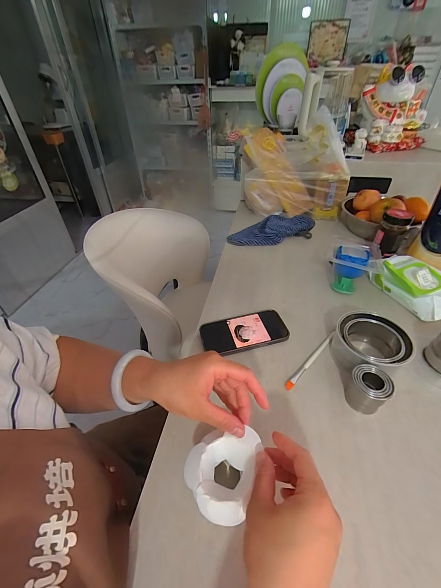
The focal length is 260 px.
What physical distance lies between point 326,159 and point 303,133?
202 mm

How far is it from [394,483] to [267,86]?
1.345 metres

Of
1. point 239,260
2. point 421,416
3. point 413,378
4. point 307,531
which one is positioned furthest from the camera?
point 239,260

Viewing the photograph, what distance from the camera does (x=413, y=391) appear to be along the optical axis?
41.2 cm

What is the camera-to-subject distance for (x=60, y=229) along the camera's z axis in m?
1.866

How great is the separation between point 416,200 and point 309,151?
0.314 m

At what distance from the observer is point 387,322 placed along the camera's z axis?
17.54 inches

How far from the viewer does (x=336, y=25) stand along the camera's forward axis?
200.1 centimetres

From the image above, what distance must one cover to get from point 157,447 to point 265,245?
55.9cm

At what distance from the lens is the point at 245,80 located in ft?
6.736

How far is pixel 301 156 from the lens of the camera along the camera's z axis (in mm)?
767

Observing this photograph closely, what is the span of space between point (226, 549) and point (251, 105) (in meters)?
2.582

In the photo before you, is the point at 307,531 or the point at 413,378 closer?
the point at 307,531

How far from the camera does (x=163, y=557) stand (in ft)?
0.906

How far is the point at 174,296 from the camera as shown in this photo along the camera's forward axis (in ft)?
3.659

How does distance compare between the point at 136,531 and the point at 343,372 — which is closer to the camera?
the point at 136,531

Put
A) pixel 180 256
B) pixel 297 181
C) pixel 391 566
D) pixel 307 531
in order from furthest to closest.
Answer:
1. pixel 180 256
2. pixel 297 181
3. pixel 391 566
4. pixel 307 531

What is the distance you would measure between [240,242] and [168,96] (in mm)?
2237

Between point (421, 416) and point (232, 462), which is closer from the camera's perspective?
point (232, 462)

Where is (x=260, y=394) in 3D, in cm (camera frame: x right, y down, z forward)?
(4.7, 12.0, 31.3)

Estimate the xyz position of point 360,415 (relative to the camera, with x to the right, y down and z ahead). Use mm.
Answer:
(205, 178, 385)

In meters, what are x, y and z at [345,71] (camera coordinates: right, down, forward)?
(0.392, -0.700, 0.826)

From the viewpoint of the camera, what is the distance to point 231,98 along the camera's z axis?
7.097ft
